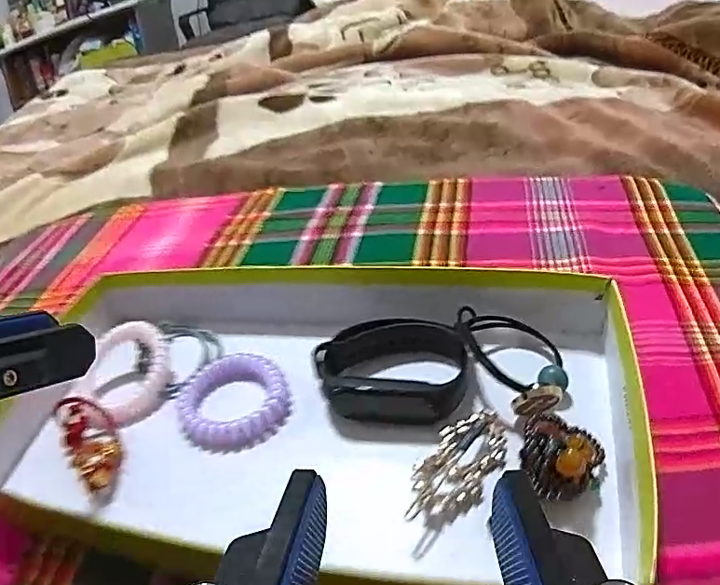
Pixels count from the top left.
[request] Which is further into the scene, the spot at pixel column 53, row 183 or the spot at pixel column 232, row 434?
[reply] The spot at pixel column 53, row 183
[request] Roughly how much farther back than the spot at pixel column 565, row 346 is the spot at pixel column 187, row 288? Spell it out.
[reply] Two inches
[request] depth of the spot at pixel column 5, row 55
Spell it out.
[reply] Eighty-one inches
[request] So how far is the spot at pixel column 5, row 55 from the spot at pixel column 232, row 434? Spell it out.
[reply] One hundred four inches
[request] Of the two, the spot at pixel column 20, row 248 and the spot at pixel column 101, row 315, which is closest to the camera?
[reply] The spot at pixel column 101, row 315
